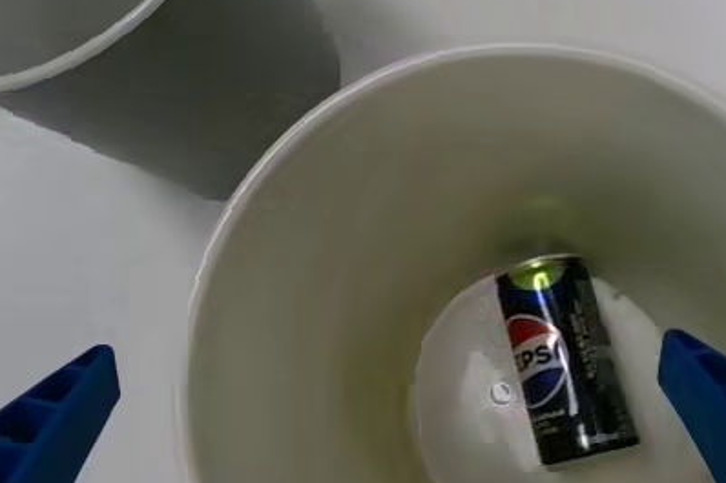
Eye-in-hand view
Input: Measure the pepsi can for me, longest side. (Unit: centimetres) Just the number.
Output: 10.2
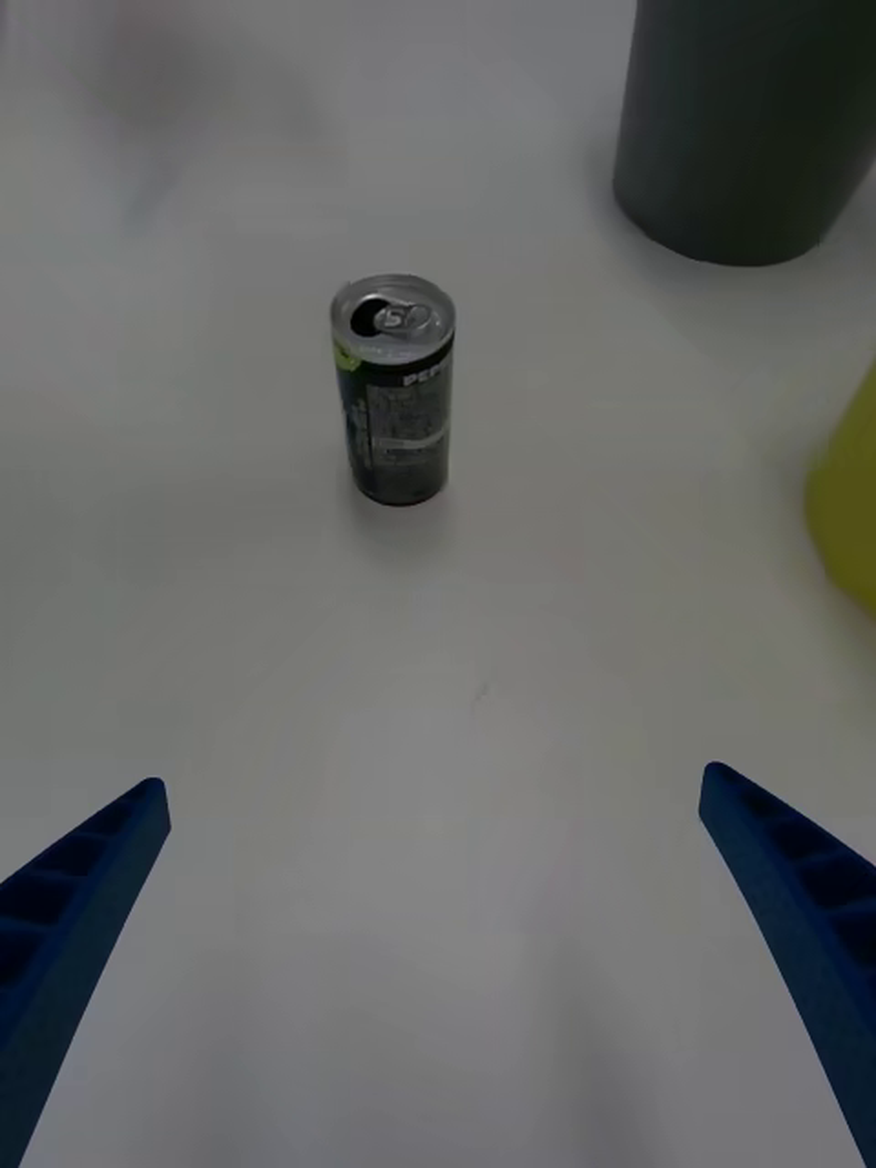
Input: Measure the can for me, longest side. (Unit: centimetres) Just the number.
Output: 10.9
